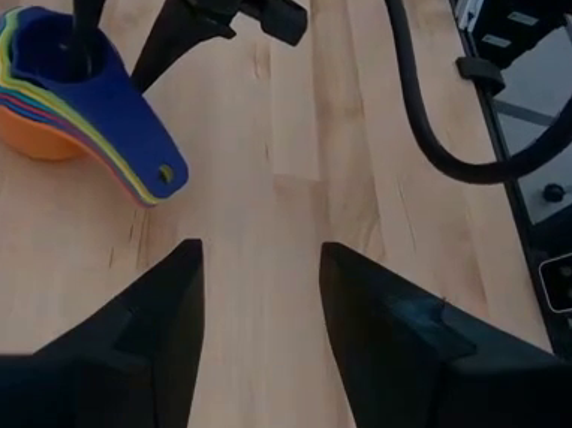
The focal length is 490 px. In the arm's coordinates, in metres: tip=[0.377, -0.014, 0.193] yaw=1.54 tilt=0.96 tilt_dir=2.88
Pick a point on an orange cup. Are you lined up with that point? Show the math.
Orange cup: at (30, 135)
Going straight down, the gripper lands at: (137, 406)
Gap right in the picture ≈ -0.085 m
Gap up in the picture ≈ 0.142 m
Picture right, in the arm's axes = (cos(yaw), sin(yaw)) = (cos(1.54), sin(1.54)) = (0.031, 1.000)
Picture up, in the arm's axes = (-sin(yaw), cos(yaw)) = (-1.000, 0.031)
Move = gap right × picture right + gap up × picture up = -0.085 × (0.031, 1.000) + 0.142 × (-1.000, 0.031) = (-0.145, -0.081) m
New position = tip + move = (0.377, -0.014) + (-0.145, -0.081) = (0.232, -0.095) m
Distance to move = √((-0.145)² + (-0.081)²) = 0.166 m
Lined up (within 0.02 m)? 0.166 ≥ 0.02, so no
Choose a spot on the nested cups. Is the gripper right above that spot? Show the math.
Nested cups: at (68, 96)
Going straight down, the gripper lands at: (137, 406)
Gap right in the picture ≈ -0.065 m
Gap up in the picture ≈ 0.145 m
Picture right, in the arm's axes = (cos(yaw), sin(yaw)) = (cos(1.54), sin(1.54)) = (0.031, 1.000)
Picture up, in the arm's axes = (-sin(yaw), cos(yaw)) = (-1.000, 0.031)
Move = gap right × picture right + gap up × picture up = -0.065 × (0.031, 1.000) + 0.145 × (-1.000, 0.031) = (-0.147, -0.061) m
New position = tip + move = (0.377, -0.014) + (-0.147, -0.061) = (0.230, -0.075) m
Distance to move = √((-0.147)² + (-0.061)²) = 0.159 m
Lined up (within 0.02 m)? 0.159 ≥ 0.02, so no
